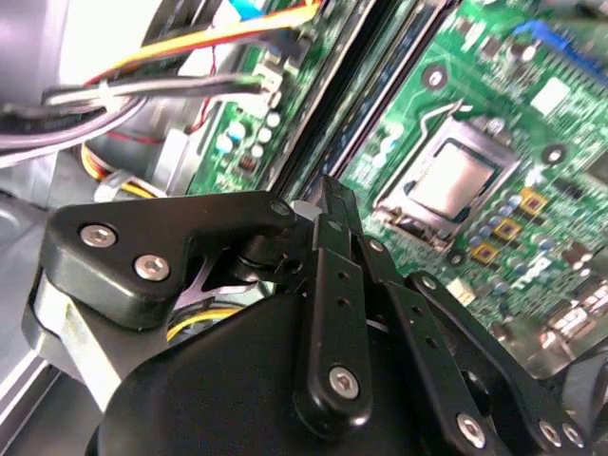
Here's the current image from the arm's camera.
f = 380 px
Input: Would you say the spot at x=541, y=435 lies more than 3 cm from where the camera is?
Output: Yes
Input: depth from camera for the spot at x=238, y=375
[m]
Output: 0.065 m
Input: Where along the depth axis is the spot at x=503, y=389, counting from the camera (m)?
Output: 0.093 m
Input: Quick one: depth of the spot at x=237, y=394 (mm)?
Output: 62 mm
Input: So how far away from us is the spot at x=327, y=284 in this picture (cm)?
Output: 8.9 cm
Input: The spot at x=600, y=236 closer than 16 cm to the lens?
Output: No
